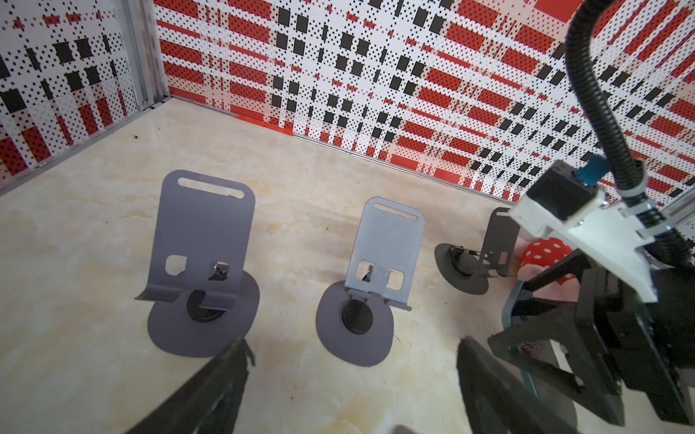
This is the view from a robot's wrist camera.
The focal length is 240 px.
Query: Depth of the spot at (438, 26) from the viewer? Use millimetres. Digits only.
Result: 420
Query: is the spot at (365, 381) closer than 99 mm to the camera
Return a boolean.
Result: false
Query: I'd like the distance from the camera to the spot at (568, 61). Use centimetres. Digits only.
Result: 13.7
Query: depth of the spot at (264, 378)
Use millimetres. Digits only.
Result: 198
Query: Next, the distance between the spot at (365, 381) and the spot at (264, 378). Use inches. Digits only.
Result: 3.4
